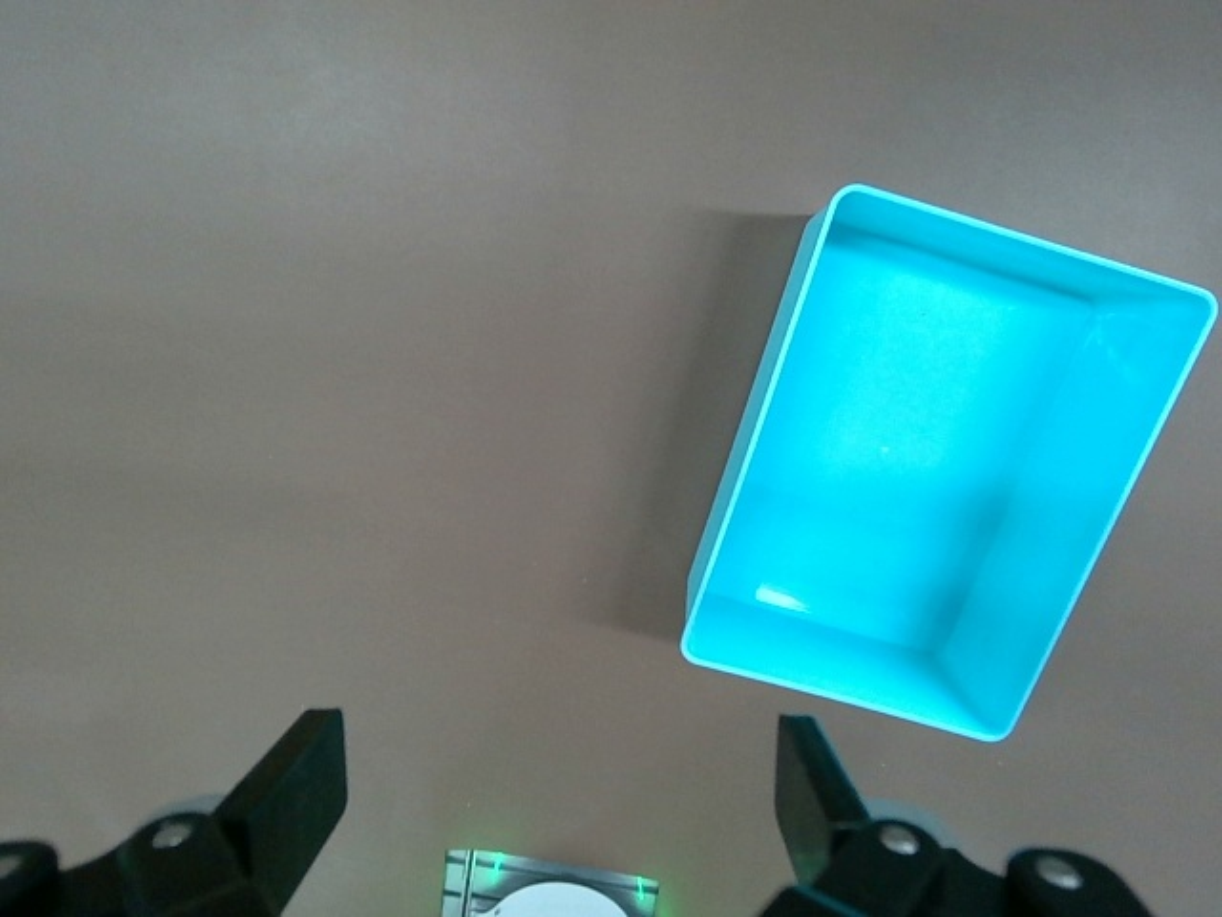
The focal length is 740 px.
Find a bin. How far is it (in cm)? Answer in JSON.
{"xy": [951, 463], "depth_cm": 56.0}
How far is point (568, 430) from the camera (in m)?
0.567
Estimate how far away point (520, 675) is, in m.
0.622
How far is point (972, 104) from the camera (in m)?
0.499
